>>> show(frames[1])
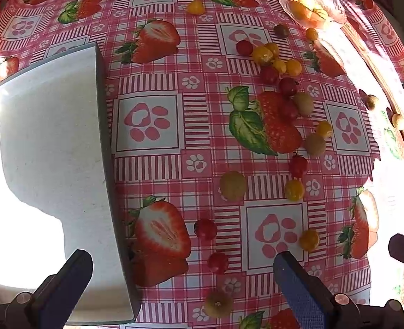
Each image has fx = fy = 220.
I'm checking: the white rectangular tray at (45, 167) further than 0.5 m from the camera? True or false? false
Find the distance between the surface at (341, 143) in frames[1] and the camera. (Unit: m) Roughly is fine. 0.24 m
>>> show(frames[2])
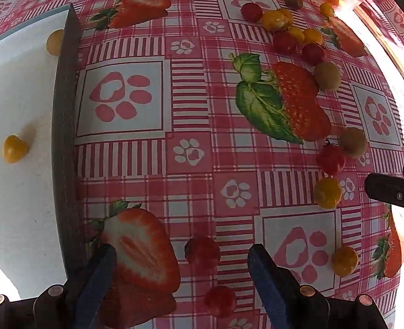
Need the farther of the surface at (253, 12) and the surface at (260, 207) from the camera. the surface at (253, 12)
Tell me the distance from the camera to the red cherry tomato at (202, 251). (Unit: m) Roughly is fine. 0.11 m
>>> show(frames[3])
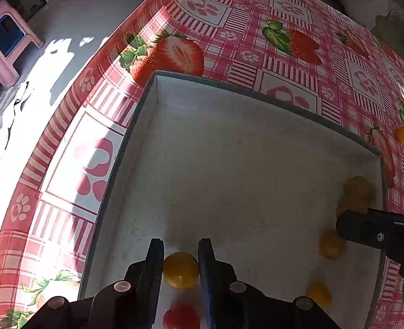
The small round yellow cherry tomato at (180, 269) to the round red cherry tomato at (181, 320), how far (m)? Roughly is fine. 0.03 m
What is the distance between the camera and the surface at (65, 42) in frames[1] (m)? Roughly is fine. 0.24 m
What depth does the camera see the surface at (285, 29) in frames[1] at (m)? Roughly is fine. 0.25 m
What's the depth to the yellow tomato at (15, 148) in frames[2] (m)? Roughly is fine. 0.11 m
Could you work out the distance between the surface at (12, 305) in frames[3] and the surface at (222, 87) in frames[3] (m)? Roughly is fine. 0.21 m
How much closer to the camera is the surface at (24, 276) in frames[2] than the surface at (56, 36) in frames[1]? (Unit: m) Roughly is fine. 0.14 m
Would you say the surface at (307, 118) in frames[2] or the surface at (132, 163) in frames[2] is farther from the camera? the surface at (307, 118) in frames[2]
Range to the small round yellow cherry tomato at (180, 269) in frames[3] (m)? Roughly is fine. 0.11 m
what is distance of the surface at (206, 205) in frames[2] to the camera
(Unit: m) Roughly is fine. 0.13 m
